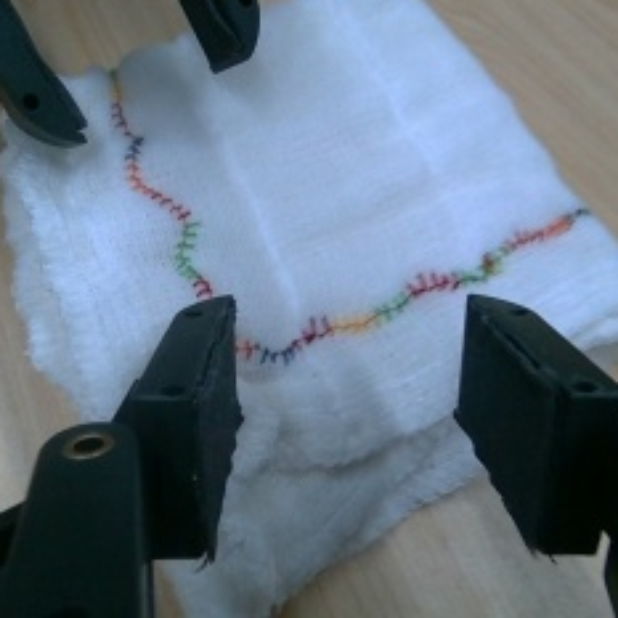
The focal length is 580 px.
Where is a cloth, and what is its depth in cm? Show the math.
Location: (327, 184)
Edge pixels: (163, 46), (449, 489)
Apparent size = sqrt((449 - 163)**2 + (489 - 46)**2) = 527 px
Physical size ~ 13.3 cm
Depth = focal length * physical size / apparent size = 580 * 13.3 / 527 = 14.6 cm
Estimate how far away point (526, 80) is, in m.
0.215
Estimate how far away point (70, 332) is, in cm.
10.0
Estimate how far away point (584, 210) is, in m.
0.149
